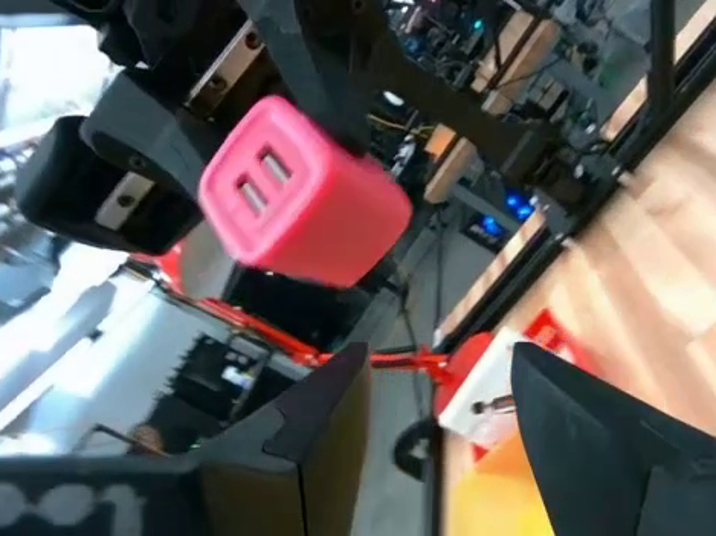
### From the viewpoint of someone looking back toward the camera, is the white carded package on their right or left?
Left.

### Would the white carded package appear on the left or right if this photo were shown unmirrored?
Right.

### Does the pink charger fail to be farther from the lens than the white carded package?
Yes.

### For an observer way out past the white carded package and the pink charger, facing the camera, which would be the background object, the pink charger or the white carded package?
The pink charger.

